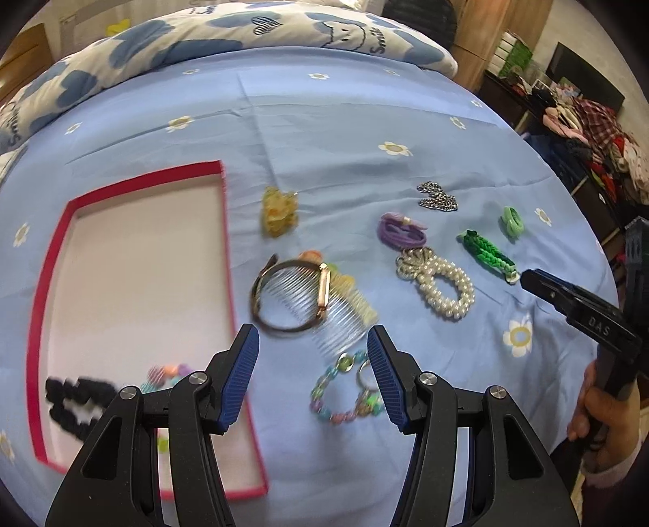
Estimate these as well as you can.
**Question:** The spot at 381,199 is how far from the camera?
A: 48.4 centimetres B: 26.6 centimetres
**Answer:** B

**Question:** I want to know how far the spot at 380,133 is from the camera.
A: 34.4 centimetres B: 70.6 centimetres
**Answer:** A

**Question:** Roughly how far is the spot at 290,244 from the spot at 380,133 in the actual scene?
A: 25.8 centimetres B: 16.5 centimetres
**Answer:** A

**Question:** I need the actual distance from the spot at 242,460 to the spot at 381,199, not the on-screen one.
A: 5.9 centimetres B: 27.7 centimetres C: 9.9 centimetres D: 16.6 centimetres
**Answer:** B

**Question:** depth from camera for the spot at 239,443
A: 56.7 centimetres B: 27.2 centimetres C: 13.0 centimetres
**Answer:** C

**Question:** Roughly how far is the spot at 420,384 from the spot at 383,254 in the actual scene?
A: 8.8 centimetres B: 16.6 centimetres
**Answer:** B

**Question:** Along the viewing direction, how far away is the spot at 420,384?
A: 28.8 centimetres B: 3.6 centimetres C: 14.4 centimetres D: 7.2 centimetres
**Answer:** D

